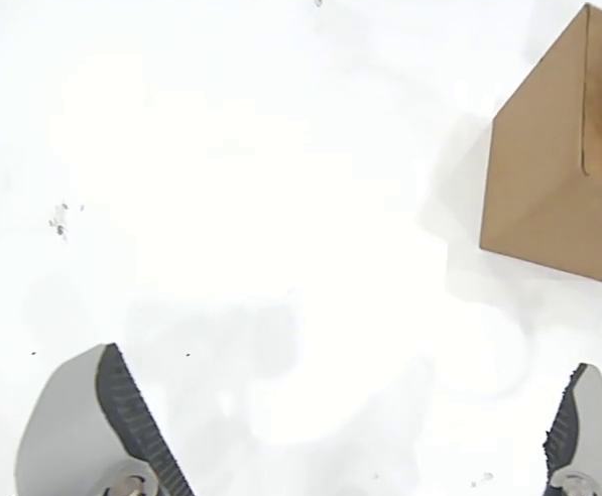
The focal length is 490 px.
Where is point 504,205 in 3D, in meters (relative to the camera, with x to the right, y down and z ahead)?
(0.099, -0.023, 0.237)

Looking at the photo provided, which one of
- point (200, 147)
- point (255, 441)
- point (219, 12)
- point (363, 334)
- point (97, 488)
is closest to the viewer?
point (97, 488)

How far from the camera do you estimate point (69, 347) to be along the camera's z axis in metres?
0.206

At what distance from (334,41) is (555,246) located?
6.17 inches

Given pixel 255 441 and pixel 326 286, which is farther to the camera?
pixel 326 286

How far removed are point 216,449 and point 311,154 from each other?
146mm

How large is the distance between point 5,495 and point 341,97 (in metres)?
0.233

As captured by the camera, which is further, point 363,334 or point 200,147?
point 200,147

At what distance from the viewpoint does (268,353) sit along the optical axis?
0.706 ft

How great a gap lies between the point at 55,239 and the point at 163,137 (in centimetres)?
6.6

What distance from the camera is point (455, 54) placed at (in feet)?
0.961

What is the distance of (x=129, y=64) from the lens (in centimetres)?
26.0

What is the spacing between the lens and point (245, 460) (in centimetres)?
19.6

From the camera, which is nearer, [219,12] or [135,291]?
[135,291]

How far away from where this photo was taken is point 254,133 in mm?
255

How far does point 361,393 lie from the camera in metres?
0.213

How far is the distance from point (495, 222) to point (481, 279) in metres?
0.029

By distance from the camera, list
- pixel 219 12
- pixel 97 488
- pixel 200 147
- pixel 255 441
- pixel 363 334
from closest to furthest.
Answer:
1. pixel 97 488
2. pixel 255 441
3. pixel 363 334
4. pixel 200 147
5. pixel 219 12

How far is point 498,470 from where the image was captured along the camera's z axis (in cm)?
20.6

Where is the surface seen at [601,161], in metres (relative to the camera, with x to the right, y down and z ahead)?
(0.115, -0.035, 0.182)

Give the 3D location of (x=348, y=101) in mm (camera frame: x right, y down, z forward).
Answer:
(25, -74, 270)

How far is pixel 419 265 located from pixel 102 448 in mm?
188

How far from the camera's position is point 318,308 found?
0.226 metres
